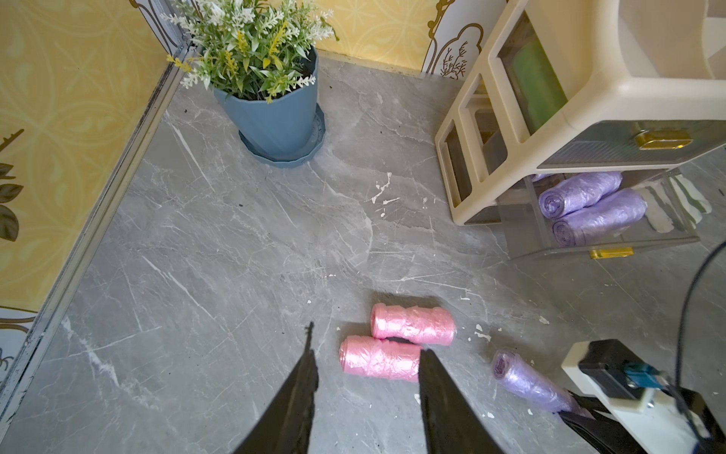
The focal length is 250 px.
Need depth of the spot at (639,312) from the camera. Measure in centimeters. Number only.
38.6
Need depth of the spot at (120,93) from the camera. Measure in centimeters. Number only.
39.1
Need depth of the spot at (536,422) from the camera. Measure in centimeters. Number only.
31.8
Need depth of the spot at (167,261) from the camera. Measure in centimeters. Number only.
32.6
